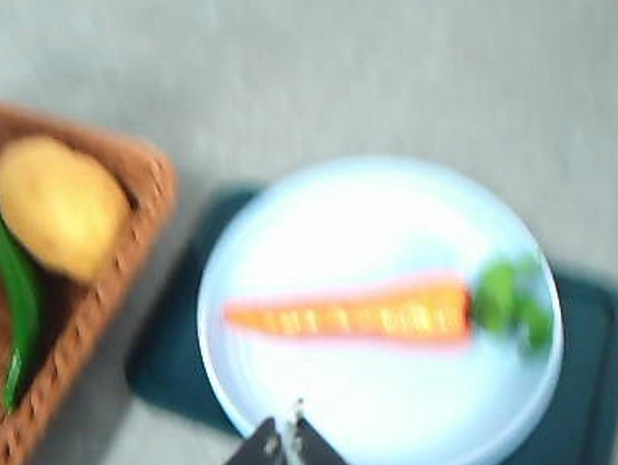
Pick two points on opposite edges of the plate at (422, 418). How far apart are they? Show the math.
Real size ≈ 19.9 cm
Edges: (216, 247), (553, 390)
Size in the image = sqrt((553 - 216)^2 + (390 - 247)^2) = 366 px
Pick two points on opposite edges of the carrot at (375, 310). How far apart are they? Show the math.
Real size ≈ 13.3 cm
Edges: (224, 310), (468, 310)
Size in the image = 468 - 224 = 244 px
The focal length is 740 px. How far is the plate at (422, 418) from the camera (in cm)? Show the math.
Depth = focal length * real size / size in the image = 740 * 19.9 / 366 = 40.2 cm
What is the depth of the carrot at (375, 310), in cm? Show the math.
Depth = focal length * real size / size in the image = 740 * 13.3 / 244 = 40.3 cm
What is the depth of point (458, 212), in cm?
43.7
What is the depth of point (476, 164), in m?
0.488
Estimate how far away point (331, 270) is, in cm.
44.4
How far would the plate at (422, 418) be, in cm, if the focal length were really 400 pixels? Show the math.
Depth = focal length * real size / size in the image = 400 * 19.9 / 366 = 21.7 cm
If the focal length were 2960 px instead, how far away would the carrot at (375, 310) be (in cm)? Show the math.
Depth = focal length * real size / size in the image = 2960 * 13.3 / 244 = 161.3 cm
